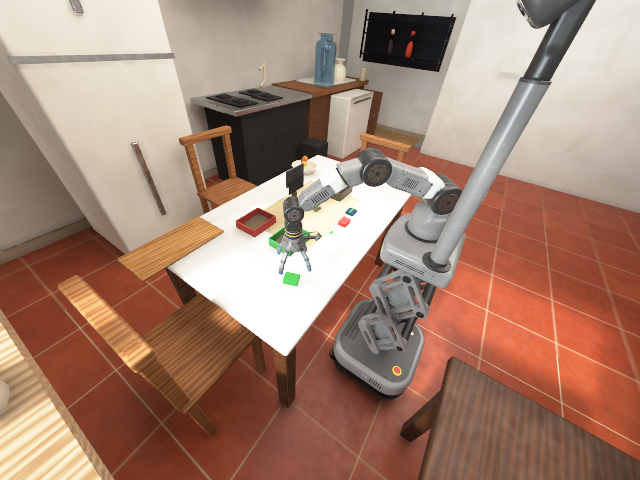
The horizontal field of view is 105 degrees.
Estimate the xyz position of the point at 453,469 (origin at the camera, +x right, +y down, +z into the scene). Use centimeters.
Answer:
(36.0, 61.9, 66.4)

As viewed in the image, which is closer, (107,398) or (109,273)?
(107,398)

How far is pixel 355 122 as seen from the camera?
380.2cm

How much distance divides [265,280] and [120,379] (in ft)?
3.800

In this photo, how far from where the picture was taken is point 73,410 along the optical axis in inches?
50.11

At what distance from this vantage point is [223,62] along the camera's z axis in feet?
9.109

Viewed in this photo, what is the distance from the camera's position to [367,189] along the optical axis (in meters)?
1.668

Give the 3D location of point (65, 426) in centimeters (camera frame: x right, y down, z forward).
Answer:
(-53.0, 38.9, 51.3)

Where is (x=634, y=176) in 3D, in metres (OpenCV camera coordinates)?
(4.022, -0.812, 3.148)

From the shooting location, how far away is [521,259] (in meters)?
2.415

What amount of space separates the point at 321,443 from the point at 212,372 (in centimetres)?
69.0

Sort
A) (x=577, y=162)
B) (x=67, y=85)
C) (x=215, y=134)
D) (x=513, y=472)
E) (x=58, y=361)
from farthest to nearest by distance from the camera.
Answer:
1. (x=577, y=162)
2. (x=215, y=134)
3. (x=58, y=361)
4. (x=67, y=85)
5. (x=513, y=472)

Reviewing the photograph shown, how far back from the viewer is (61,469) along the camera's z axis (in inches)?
18.32

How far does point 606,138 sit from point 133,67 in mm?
5037

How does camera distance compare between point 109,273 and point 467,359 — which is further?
point 109,273

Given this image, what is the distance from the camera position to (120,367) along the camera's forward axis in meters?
1.440

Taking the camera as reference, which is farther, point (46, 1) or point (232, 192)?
point (232, 192)

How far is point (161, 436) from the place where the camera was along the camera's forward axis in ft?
4.000

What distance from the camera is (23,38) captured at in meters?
1.149

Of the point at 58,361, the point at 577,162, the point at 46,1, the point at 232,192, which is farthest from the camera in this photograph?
the point at 577,162

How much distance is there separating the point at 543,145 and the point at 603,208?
114.1cm

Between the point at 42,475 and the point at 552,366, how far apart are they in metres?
2.394

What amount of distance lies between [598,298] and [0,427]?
3431 millimetres
